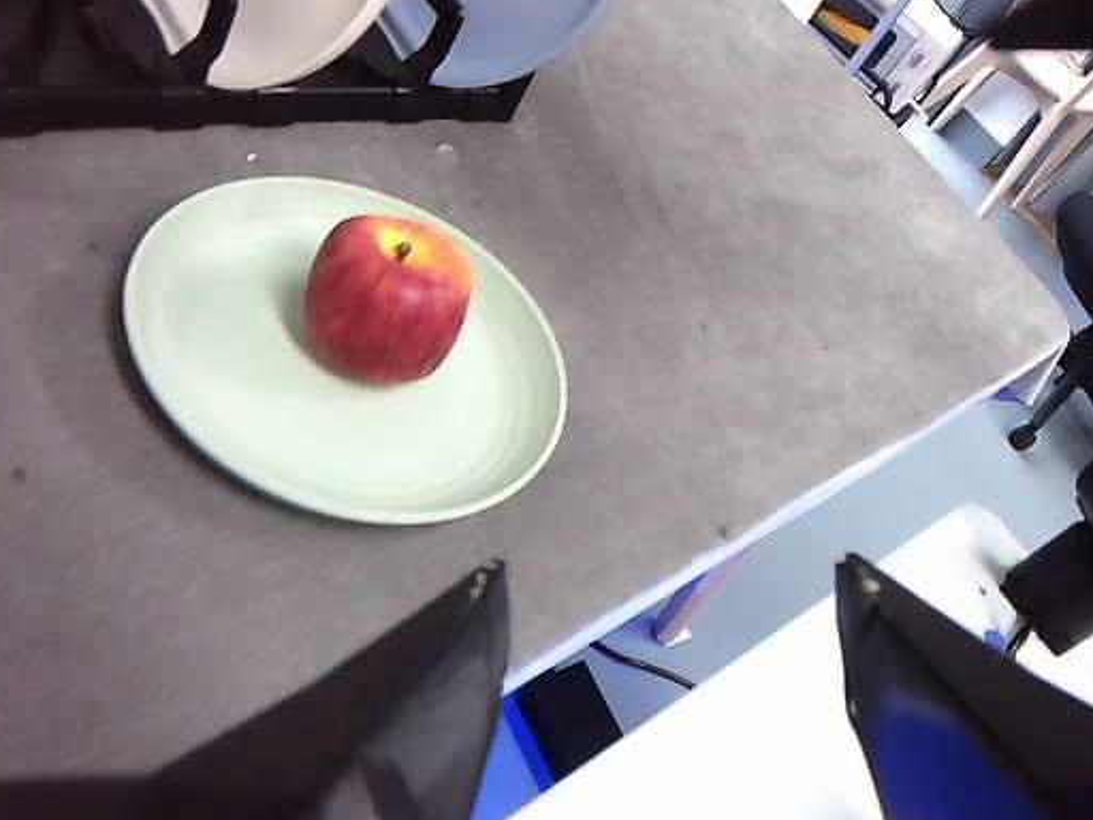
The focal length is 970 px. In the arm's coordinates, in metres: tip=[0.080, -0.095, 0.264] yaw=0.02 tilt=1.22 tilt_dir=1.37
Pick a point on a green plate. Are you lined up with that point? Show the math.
Green plate: at (436, 447)
Where the gripper would land if lowered vertically: below the picture
Gap right in the picture ≈ 0.019 m
Gap up in the picture ≈ 0.240 m
Picture right, in the arm's axes = (cos(yaw), sin(yaw)) = (cos(0.02), sin(0.02)) = (1.000, 0.020)
Picture up, in the arm's axes = (-sin(yaw), cos(yaw)) = (-0.020, 1.000)
Move = gap right * picture right + gap up * picture up = 0.019 * (1.000, 0.020) + 0.240 * (-0.020, 1.000) = (0.014, 0.240) m
Goal = tip + move = (0.080, -0.095) + (0.014, 0.240) = (0.094, 0.145) m
Length of the move = sqrt(0.014^2 + 0.240^2) = 0.240 m
Lined up (within 0.02 m)? 0.240 >= 0.02, so no
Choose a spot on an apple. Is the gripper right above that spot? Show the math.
Apple: at (389, 285)
Where the gripper would land if lowered vertically: below the picture
Gap right in the picture ≈ -0.029 m
Gap up in the picture ≈ 0.261 m
Picture right, in the arm's axes = (cos(yaw), sin(yaw)) = (cos(0.02), sin(0.02)) = (1.000, 0.020)
Picture up, in the arm's axes = (-sin(yaw), cos(yaw)) = (-0.020, 1.000)
Move = gap right * picture right + gap up * picture up = -0.029 * (1.000, 0.020) + 0.261 * (-0.020, 1.000) = (-0.034, 0.260) m
Goal = tip + move = (0.080, -0.095) + (-0.034, 0.260) = (0.046, 0.165) m
Length of the move = sqrt((-0.034)^2 + 0.260^2) = 0.262 m
Lined up (within 0.02 m)? 0.262 >= 0.02, so no
